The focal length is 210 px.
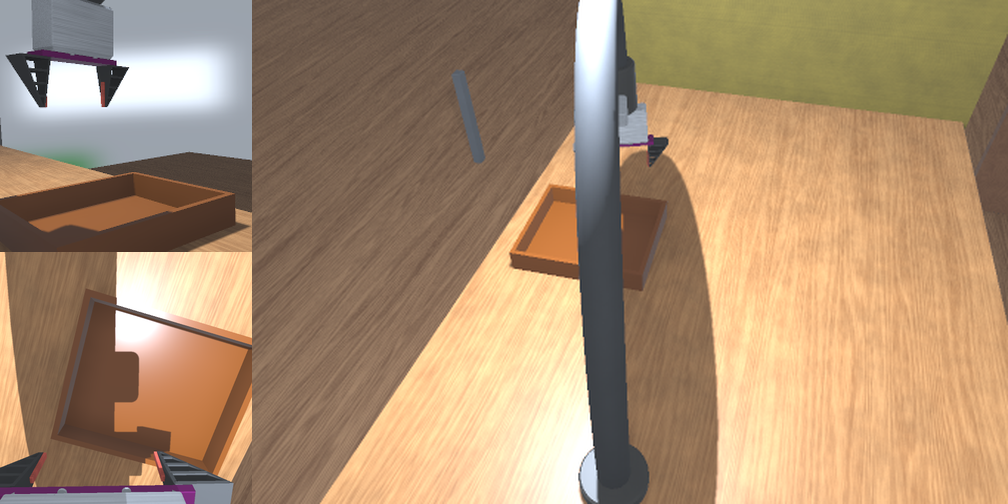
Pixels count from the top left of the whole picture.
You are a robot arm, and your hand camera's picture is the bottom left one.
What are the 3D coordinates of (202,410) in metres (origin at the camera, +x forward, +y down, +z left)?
(0.321, 0.048, -0.114)

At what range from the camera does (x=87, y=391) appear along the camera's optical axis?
312 millimetres

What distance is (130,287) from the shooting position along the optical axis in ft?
0.937

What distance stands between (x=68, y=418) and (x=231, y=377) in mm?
248

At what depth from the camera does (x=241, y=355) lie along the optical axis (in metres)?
0.304

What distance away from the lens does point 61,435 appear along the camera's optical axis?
0.289 metres

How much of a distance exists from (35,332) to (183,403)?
23.7cm

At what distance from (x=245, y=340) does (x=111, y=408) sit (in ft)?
0.651

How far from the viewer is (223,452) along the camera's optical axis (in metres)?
0.296

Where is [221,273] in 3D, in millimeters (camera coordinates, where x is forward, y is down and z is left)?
(283, -138, -125)

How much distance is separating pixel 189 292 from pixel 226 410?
17.4 cm

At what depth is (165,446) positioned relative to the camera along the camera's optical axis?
1.093ft

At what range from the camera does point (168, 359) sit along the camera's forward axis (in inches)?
11.96

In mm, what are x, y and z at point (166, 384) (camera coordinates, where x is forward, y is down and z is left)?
(312, 10, -59)

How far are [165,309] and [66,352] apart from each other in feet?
0.493

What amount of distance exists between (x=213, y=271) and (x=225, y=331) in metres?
0.086

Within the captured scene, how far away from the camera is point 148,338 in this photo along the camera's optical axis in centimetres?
29.7

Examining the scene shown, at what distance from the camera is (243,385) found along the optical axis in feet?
0.953
